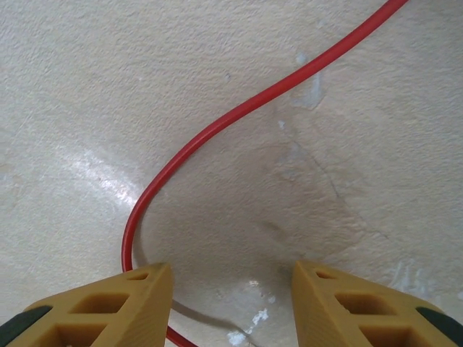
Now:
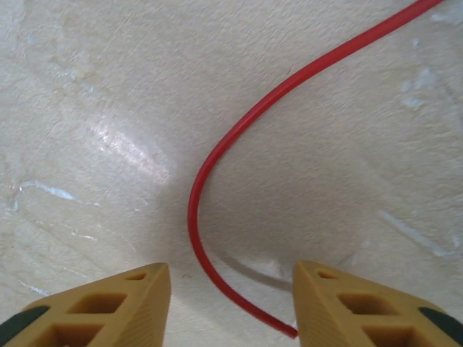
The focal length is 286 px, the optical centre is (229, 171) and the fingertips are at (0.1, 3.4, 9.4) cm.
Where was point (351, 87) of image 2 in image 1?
[233, 164]
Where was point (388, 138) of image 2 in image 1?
[274, 205]
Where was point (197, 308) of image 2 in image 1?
out of view
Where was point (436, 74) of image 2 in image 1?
[304, 149]
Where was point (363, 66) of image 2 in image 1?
[241, 145]
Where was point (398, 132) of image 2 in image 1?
[281, 200]
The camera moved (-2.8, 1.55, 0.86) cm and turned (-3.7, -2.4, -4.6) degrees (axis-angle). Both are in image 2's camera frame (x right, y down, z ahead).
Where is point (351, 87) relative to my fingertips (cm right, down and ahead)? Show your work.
In image 1: (233, 164)
Lens distortion: small
With the camera's turn undone = (233, 164) rotated by (3.7, 2.4, 4.6) degrees = (246, 146)
Disparity in x = 246 - 351 = -105 px
Pixels from centre = 246 - 229 = 17 px
Depth = (focal length * move right - pixels from centre * move ahead) / disparity = (286 * (-2.8) - 17 * 0.86) / (-105) = (-800.8 - 14.62) / (-105) = -815.42 / (-105) = 7.8 cm
Right of the camera = (x - centre x) * depth / focal length = (351 - 229) * 7.8 / 286 = 3.3 cm
Down from the camera = (y - centre y) * depth / focal length = (87 - 171) * 7.8 / 286 = -2.3 cm
From the fingertips = (right, down, depth) - fingertips = (3.3, -2.3, 7.8) - (0.1, 3.4, 9.4) = (3.2, -5.7, -1.6) cm
Would the fingertips close on that exact spot? no
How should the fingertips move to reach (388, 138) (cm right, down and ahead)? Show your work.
In image 1: (274, 205)
Lens distortion: small
With the camera's turn undone = (274, 205) rotated by (3.7, 2.4, 4.6) degrees = (284, 191)
Disparity in x = 284 - 388 = -104 px
Pixels from centre = 284 - 229 = 55 px
Depth = (focal length * move right - pixels from centre * move ahead) / disparity = (286 * (-2.8) - 55 * 0.86) / (-104) = (-800.8 - 47.3) / (-104) = -848.1 / (-104) = 8.2 cm
Right of the camera = (x - centre x) * depth / focal length = (388 - 229) * 8.2 / 286 = 4.6 cm
Down from the camera = (y - centre y) * depth / focal length = (138 - 171) * 8.2 / 286 = -0.9 cm
From the fingertips = (right, down, depth) - fingertips = (4.6, -0.9, 8.2) - (0.1, 3.4, 9.4) = (4.5, -4.3, -1.2) cm
Would the fingertips close on that exact spot? no
